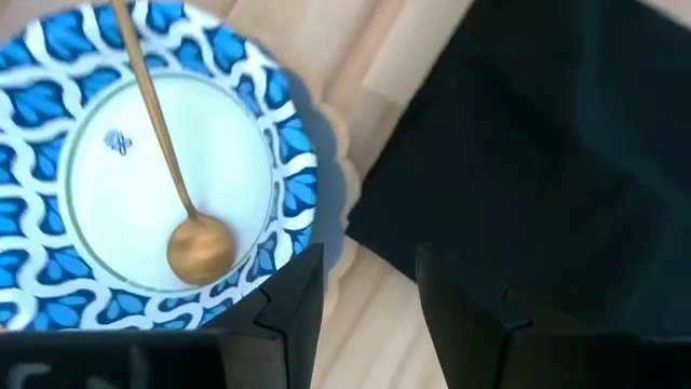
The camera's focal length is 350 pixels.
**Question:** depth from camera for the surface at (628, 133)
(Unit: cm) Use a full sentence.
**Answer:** The distance from the camera to the surface at (628, 133) is 21.7 centimetres.

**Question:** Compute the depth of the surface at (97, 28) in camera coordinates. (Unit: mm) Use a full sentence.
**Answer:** In camera coordinates, the surface at (97, 28) has a depth of 179 millimetres.

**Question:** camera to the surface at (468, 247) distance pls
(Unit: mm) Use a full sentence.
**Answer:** In this image, the depth of the surface at (468, 247) is roughly 216 millimetres.

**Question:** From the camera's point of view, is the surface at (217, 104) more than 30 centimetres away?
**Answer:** No

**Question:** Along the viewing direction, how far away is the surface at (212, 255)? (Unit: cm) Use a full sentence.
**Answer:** The surface at (212, 255) appears at a camera distance of 20.4 centimetres.

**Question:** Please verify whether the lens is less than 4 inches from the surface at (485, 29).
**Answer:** No

